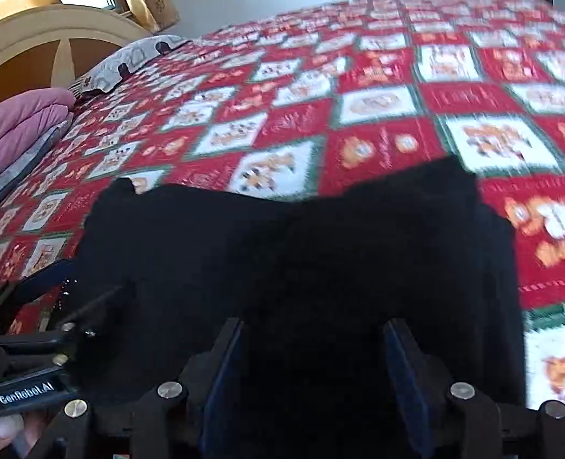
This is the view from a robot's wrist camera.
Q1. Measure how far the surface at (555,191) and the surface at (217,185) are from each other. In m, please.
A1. ~0.269 m

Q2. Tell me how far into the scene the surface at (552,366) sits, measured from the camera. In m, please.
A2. 0.096 m.

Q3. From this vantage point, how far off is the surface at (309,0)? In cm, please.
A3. Roughly 188.0 cm from the viewpoint.

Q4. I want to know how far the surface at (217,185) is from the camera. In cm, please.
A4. It's 29.8 cm away.

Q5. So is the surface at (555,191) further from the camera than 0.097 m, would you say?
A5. Yes.

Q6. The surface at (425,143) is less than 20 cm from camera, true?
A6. No.

